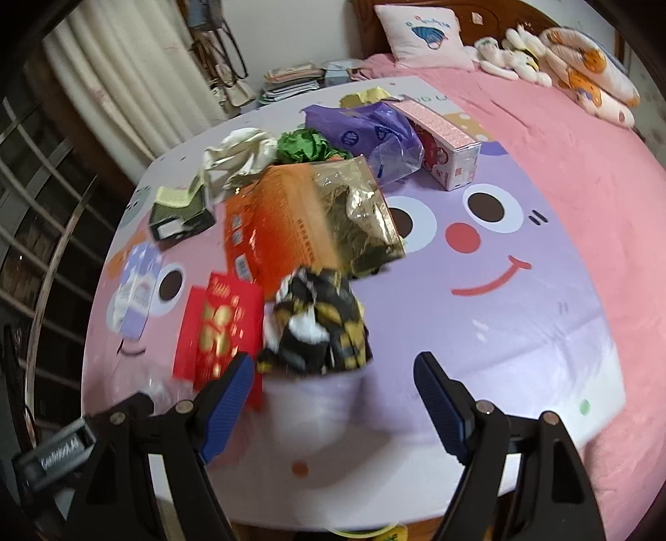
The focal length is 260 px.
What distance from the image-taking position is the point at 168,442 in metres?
0.056

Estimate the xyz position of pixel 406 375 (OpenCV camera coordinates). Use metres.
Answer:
(0.050, 0.061, 0.162)

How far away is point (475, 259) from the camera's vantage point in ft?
0.615

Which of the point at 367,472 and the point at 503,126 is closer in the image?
the point at 367,472

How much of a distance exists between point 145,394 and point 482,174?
14.48 inches

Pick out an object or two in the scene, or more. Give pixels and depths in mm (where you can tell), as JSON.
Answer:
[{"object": "pillow", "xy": [424, 37]}, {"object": "orange-and-gold foil bag", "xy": [308, 220], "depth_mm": 194}, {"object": "red envelope", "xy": [217, 328], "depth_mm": 160}, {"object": "pink box", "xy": [441, 137], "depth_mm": 191}, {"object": "purple plastic bag", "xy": [366, 129], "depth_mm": 236}, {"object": "crumpled black-and-yellow wrapper", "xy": [316, 320], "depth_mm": 132}]

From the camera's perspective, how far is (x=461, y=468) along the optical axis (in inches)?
4.84

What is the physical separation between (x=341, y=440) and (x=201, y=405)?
0.110m

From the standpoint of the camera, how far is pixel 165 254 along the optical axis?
0.904 feet

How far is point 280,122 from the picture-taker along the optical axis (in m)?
0.364

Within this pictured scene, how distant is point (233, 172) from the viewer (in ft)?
0.938

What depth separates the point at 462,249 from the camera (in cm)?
19.4

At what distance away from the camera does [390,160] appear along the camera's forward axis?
0.212m

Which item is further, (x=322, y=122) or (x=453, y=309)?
(x=322, y=122)

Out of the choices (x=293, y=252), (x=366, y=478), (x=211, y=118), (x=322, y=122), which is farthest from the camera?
(x=211, y=118)

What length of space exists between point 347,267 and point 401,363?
8.1 cm

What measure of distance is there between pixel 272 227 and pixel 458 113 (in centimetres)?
33.7

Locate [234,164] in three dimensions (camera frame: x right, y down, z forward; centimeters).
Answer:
(-12.2, -14.9, 27.1)
